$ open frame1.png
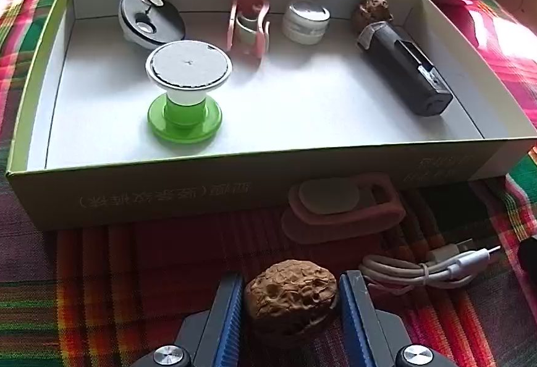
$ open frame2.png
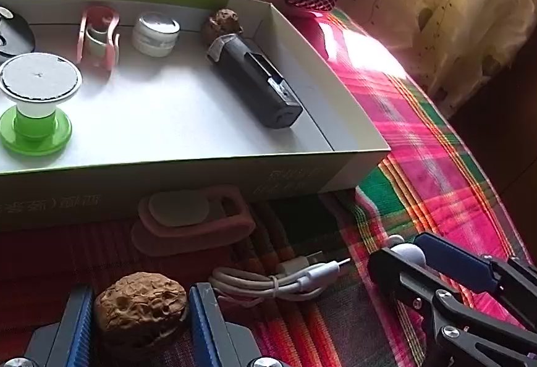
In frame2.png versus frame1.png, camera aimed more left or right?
Right.

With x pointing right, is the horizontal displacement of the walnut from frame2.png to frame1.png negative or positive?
Positive.

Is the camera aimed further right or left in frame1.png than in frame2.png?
Left.

